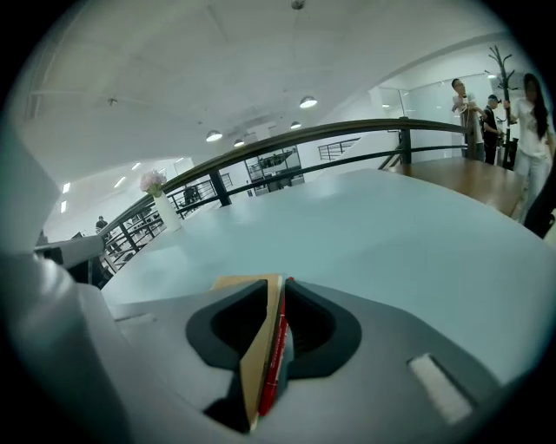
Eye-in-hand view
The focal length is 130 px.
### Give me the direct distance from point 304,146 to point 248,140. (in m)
3.161m

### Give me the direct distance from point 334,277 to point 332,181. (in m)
0.480m

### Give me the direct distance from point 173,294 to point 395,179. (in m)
0.713m

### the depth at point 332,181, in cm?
54.1cm

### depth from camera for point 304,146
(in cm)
692.8cm

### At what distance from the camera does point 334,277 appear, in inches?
6.1in

